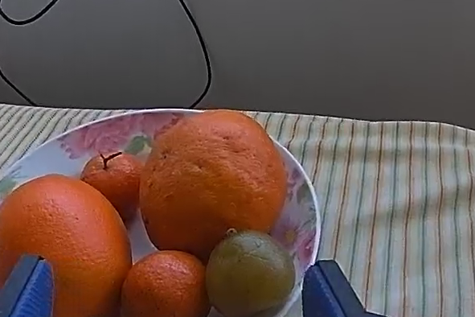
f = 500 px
The real width of the smooth olive-green fruit at (248, 269) is roughly 0.031 m.
The smooth olive-green fruit at (248, 269) sits 0.171 m from the camera.
